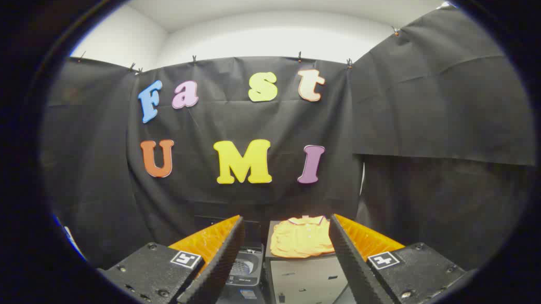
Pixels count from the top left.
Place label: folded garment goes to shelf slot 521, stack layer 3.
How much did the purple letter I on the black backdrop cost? I can't tell from the photo how much the purple letter I cost.
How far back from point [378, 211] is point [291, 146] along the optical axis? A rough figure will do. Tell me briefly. Roughly 31 cm.
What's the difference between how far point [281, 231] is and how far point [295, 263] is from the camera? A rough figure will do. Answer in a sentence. Depth difference is 15 cm.
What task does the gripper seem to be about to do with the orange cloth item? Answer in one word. Folding
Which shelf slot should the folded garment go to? The folded garment should go to shelf slot 521.
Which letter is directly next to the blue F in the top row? The letter a is directly next to the blue F.
